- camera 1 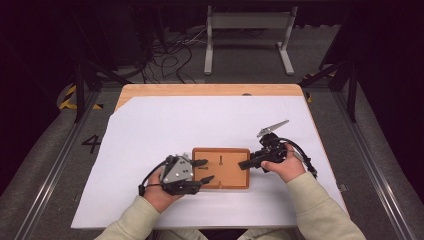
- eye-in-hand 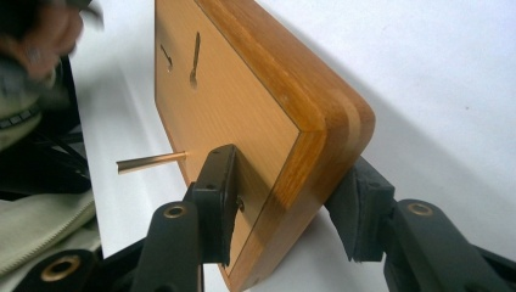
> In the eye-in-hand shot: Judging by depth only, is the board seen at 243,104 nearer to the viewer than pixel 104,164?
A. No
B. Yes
B
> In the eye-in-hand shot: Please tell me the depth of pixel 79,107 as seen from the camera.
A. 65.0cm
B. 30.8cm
B
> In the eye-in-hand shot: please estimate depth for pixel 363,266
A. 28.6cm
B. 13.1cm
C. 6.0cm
B
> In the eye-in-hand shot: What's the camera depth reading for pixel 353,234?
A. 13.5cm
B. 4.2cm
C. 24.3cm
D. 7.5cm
D
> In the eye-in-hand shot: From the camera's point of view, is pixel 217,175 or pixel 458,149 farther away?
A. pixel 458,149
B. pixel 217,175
A
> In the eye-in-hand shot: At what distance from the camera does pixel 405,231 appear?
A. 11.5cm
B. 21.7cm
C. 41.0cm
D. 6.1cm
D
